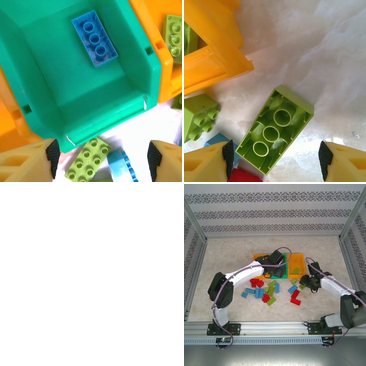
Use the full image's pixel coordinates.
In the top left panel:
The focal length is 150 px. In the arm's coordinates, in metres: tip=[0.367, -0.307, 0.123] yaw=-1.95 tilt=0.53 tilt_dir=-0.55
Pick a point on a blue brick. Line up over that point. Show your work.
Blue brick: at (121, 172)
Where the gripper would land: (97, 128)
Gap right in the picture ~ 0.029 m
Gap up in the picture ~ -0.052 m
Picture right, in the arm's axes = (cos(yaw), sin(yaw)) = (cos(-1.95), sin(-1.95)) = (-0.370, -0.929)
Picture up, in the arm's axes = (-sin(yaw), cos(yaw)) = (0.929, -0.370)
Move = gap right * picture right + gap up * picture up = 0.029 * (-0.370, -0.929) + (-0.052) * (0.929, -0.370) = (-0.059, -0.008) m
Goal = tip + move = (0.367, -0.307) + (-0.059, -0.008) = (0.308, -0.315) m
Distance to move = sqrt((-0.059)**2 + (-0.008)**2) = 0.060 m
Lined up before moving (within 0.02 m)? 0.060 >= 0.02, so no
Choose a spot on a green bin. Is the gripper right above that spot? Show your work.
Green bin: at (135, 95)
Where the gripper would land: (97, 128)
Gap right in the picture ~ 0.042 m
Gap up in the picture ~ 0.036 m
Picture right, in the arm's axes = (cos(yaw), sin(yaw)) = (cos(-1.95), sin(-1.95)) = (-0.370, -0.929)
Picture up, in the arm's axes = (-sin(yaw), cos(yaw)) = (0.929, -0.370)
Move = gap right * picture right + gap up * picture up = 0.042 * (-0.370, -0.929) + 0.036 * (0.929, -0.370) = (0.018, -0.052) m
Goal = tip + move = (0.367, -0.307) + (0.018, -0.052) = (0.385, -0.359) m
Distance to move = sqrt(0.018**2 + (-0.052)**2) = 0.055 m
Lined up (within 0.02 m)? 0.055 >= 0.02, so no
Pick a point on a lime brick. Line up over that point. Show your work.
Lime brick: at (87, 159)
Where the gripper would land: (97, 128)
Gap right in the picture ~ -0.010 m
Gap up in the picture ~ -0.044 m
Picture right, in the arm's axes = (cos(yaw), sin(yaw)) = (cos(-1.95), sin(-1.95)) = (-0.370, -0.929)
Picture up, in the arm's axes = (-sin(yaw), cos(yaw)) = (0.929, -0.370)
Move = gap right * picture right + gap up * picture up = -0.010 * (-0.370, -0.929) + (-0.044) * (0.929, -0.370) = (-0.037, 0.026) m
Goal = tip + move = (0.367, -0.307) + (-0.037, 0.026) = (0.330, -0.281) m
Distance to move = sqrt((-0.037)**2 + 0.026**2) = 0.045 m
Lined up before moving (within 0.02 m)? 0.045 >= 0.02, so no
